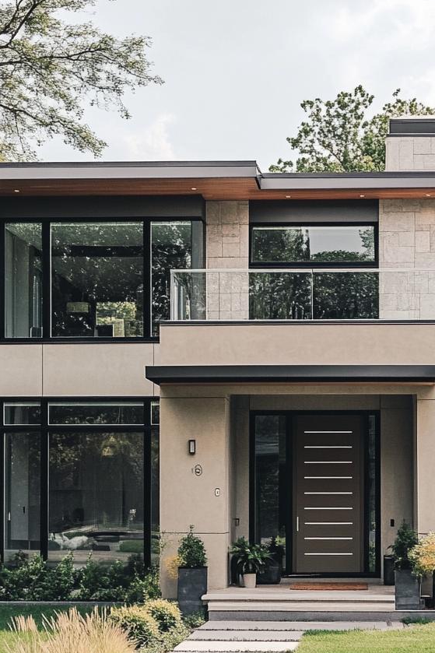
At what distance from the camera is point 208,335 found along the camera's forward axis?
49.6 feet

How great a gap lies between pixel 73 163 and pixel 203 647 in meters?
7.75

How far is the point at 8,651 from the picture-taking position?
9.39m

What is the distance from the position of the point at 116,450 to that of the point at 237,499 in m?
2.04

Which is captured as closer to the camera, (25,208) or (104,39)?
(25,208)

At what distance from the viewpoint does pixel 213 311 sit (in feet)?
52.1

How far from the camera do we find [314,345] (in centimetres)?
1499

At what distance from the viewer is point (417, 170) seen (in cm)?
1863

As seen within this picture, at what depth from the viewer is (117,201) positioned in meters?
17.3

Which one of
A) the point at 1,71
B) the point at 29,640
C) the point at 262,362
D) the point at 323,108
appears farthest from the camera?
the point at 323,108

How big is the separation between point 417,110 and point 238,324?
896 inches

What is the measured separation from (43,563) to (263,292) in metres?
5.41

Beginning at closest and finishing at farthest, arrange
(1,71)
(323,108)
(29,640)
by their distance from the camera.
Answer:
(29,640)
(1,71)
(323,108)

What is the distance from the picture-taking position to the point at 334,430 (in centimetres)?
1687

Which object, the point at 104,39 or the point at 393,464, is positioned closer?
the point at 393,464

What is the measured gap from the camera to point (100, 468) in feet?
54.4

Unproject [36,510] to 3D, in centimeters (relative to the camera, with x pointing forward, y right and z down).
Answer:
(1670, -283, 289)

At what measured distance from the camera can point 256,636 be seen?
12575 millimetres

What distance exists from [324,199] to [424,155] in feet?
7.91

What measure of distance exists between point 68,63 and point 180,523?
576 inches

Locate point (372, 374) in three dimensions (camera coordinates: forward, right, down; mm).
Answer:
(14638, 2118, 660)

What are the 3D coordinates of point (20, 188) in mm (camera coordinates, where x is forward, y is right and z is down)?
(16957, -3090, -2158)

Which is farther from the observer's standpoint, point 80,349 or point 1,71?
point 1,71
